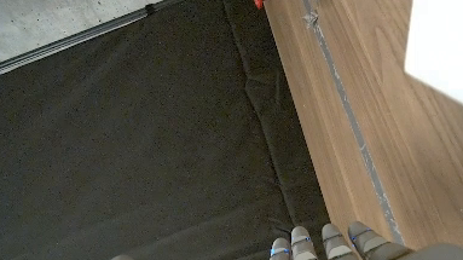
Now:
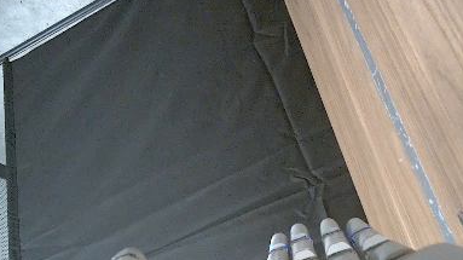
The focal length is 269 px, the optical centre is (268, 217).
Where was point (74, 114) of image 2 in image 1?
[50, 138]
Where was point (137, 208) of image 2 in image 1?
[104, 246]
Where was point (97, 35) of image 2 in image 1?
[87, 62]
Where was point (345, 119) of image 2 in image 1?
[331, 178]
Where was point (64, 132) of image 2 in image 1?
[36, 155]
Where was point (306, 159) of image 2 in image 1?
[290, 211]
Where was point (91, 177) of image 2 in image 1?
[58, 207]
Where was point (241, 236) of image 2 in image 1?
out of view
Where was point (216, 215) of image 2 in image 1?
out of view
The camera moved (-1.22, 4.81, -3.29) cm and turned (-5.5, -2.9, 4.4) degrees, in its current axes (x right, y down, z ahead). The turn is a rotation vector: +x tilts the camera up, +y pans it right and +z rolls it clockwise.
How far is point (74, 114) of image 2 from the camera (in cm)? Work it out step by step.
Match in image 1: (50, 138)
Lens distortion: small, but non-square pixels can throw off triangulation
Estimated depth ≈ 76.7 cm
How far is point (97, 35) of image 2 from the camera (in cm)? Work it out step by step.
Match in image 1: (87, 62)
Lens distortion: small, but non-square pixels can throw off triangulation
Estimated depth ≈ 82.1 cm
